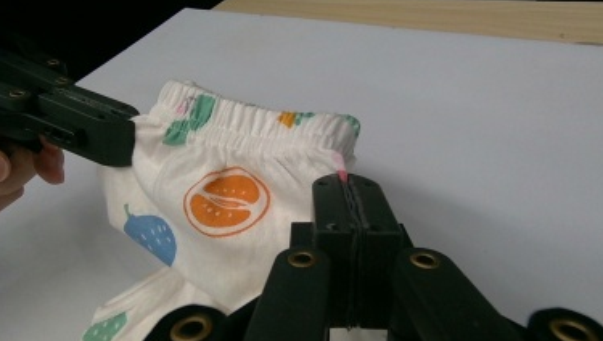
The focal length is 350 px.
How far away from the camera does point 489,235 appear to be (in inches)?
6.46

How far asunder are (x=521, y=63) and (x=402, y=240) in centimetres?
22.7

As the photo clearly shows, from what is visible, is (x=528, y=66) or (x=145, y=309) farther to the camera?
(x=528, y=66)

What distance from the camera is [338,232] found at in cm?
7.5

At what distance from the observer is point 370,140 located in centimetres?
23.5

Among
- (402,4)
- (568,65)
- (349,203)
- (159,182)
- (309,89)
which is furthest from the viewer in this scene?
(402,4)

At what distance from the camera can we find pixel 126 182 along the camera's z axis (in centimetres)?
16.4

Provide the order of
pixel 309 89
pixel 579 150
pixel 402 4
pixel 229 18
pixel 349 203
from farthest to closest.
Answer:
pixel 229 18
pixel 402 4
pixel 309 89
pixel 579 150
pixel 349 203

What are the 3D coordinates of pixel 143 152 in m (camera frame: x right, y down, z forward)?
(-0.067, -0.008, 0.151)

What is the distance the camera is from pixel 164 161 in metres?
0.15

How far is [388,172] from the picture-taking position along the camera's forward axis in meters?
0.21

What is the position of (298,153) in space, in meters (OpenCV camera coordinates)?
(-0.001, -0.006, 0.133)

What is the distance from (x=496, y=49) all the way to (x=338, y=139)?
19.8 cm

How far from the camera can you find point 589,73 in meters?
0.21

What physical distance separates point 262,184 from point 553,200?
14.1 centimetres

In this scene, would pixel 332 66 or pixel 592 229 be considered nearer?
pixel 592 229

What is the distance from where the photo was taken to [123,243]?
0.798 ft

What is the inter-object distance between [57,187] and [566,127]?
40.4cm

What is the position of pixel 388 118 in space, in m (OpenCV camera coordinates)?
(0.061, -0.037, 0.244)

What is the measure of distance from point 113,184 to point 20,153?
59 millimetres

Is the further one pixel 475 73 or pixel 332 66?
pixel 332 66

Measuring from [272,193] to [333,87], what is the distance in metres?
0.18

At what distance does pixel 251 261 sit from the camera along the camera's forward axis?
0.410 feet
